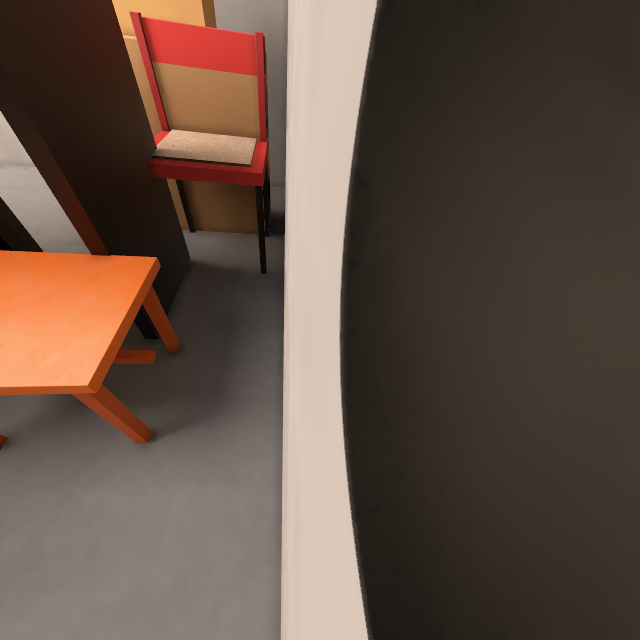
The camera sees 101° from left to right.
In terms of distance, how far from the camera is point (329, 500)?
0.076 ft

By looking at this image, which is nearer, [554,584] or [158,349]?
[554,584]

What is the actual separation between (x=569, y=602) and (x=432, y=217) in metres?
0.198

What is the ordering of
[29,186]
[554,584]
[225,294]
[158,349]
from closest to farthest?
[554,584] < [158,349] < [225,294] < [29,186]

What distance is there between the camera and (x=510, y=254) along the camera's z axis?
0.122 metres

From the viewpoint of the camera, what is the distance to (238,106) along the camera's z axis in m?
1.176

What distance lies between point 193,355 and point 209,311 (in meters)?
0.238

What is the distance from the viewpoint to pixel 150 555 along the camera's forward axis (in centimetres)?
65.7

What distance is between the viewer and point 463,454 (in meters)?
0.152

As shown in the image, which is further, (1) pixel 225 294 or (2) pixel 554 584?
(1) pixel 225 294

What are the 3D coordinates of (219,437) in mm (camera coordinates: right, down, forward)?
(-326, 381, 854)

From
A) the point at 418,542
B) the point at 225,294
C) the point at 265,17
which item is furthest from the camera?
the point at 265,17

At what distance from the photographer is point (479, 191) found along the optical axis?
0.467ft

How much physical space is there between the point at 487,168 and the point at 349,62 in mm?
159

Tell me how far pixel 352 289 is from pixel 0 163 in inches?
115.61

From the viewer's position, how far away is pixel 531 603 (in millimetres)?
110

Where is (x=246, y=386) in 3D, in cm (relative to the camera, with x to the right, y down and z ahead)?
(-27.4, 24.8, 97.9)

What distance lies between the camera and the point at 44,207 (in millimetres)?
1583

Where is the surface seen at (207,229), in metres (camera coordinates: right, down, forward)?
(-0.685, -0.551, 1.602)

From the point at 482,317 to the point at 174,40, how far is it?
5.009 feet

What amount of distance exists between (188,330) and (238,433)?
50.3 centimetres

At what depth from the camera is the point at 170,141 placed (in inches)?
43.60

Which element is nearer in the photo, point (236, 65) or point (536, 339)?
point (536, 339)
